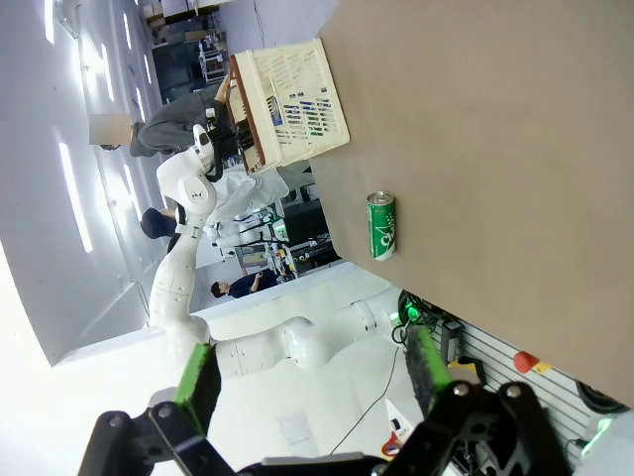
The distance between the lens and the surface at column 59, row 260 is 2.4 m.
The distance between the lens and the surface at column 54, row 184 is 2.6 m.
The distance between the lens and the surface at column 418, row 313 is 0.9 m.
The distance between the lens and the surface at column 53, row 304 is 2.2 m.
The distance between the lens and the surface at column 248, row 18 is 4.2 m.
